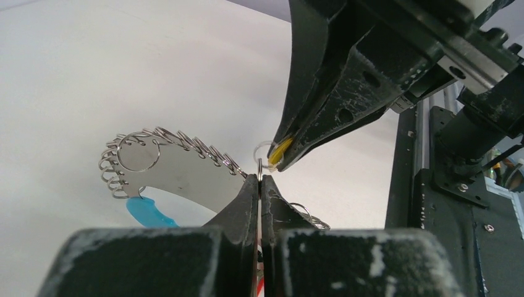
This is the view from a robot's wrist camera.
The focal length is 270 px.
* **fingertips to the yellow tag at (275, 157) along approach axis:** 2.4 centimeters.
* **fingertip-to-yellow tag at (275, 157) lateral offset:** Right by 1.0 centimeters.
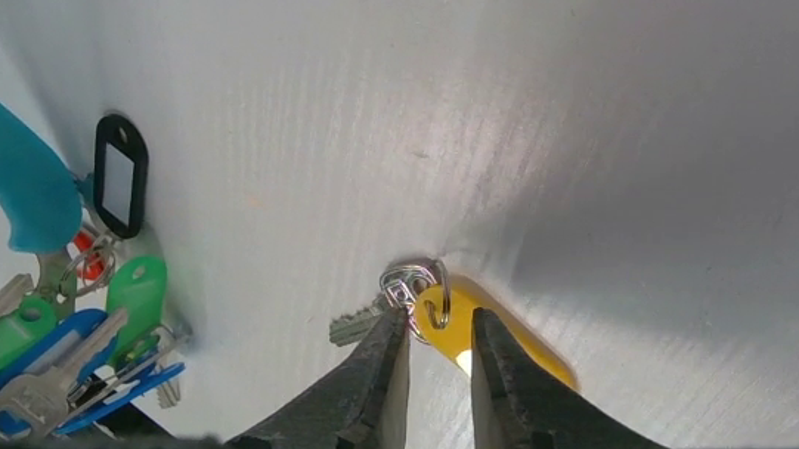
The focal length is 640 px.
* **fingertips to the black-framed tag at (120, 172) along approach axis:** 7.4 centimeters.
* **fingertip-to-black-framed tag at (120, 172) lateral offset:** Left by 10.8 centimeters.
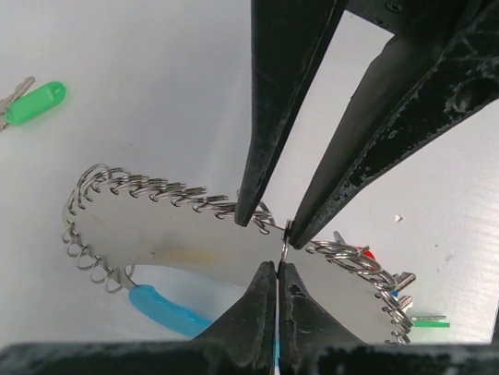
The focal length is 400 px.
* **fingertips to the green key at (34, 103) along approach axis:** 17.3 centimeters.
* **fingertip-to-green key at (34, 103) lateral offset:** Left by 18.1 centimeters.
